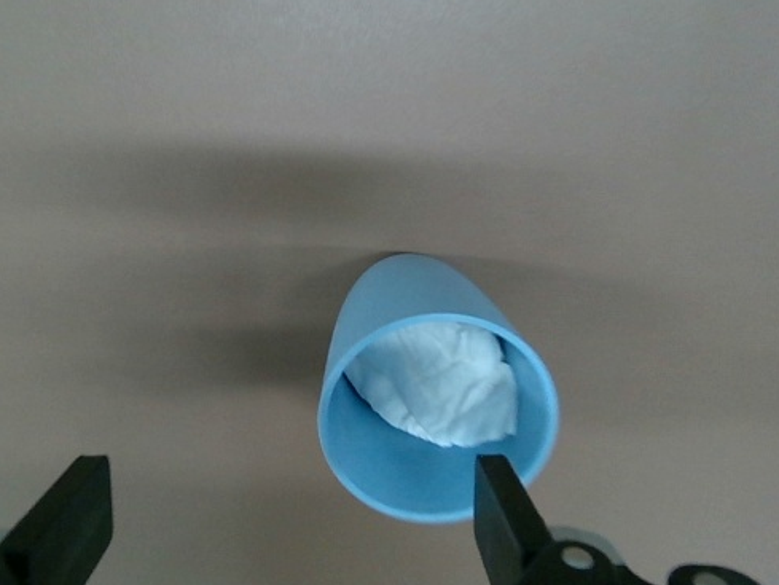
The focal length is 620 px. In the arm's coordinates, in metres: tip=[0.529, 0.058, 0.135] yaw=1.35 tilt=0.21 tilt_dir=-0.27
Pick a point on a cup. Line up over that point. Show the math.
Cup: at (432, 389)
Where the gripper would land: (314, 279)
Offset right in the picture ≈ 0.048 m
Offset up in the picture ≈ -0.024 m
Picture right, in the arm's axes = (cos(yaw), sin(yaw)) = (cos(1.35), sin(1.35)) = (0.219, 0.976)
Picture up, in the arm's axes = (-sin(yaw), cos(yaw)) = (-0.976, 0.219)
Move = offset right · picture right + offset up · picture up = 0.048 · (0.219, 0.976) + (-0.024) · (-0.976, 0.219) = (0.034, 0.042) m
New position = tip + move = (0.529, 0.058) + (0.034, 0.042) = (0.563, 0.100) m
Distance to move = √(0.034² + 0.042²) = 0.054 m
Lined up before moving (within 0.02 m)? 0.054 ≥ 0.02, so no
